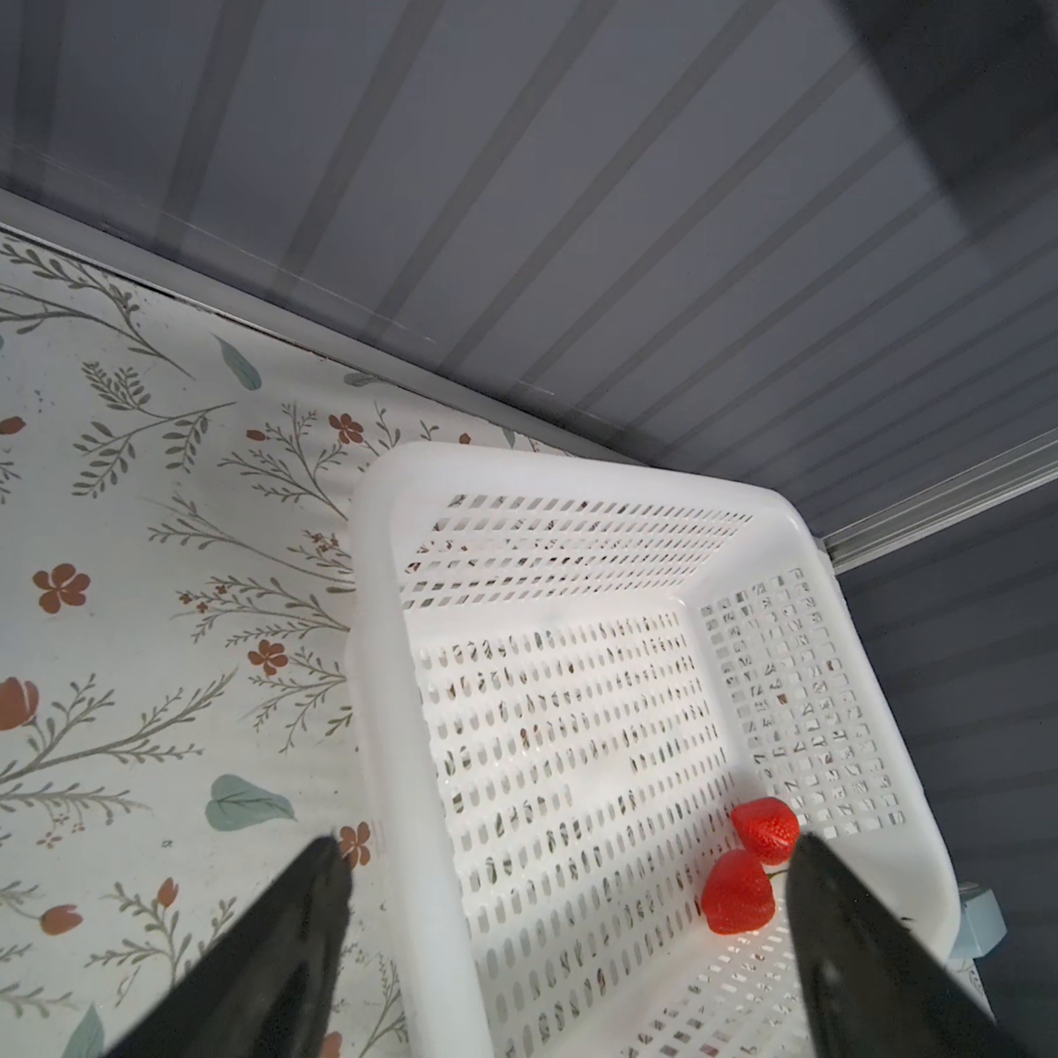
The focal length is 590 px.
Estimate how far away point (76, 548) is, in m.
0.220
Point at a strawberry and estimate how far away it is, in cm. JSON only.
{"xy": [736, 901], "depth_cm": 33.8}
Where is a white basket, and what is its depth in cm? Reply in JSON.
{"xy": [613, 674], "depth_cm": 38.1}
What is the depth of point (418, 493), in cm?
21.6
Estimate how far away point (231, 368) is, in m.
0.291
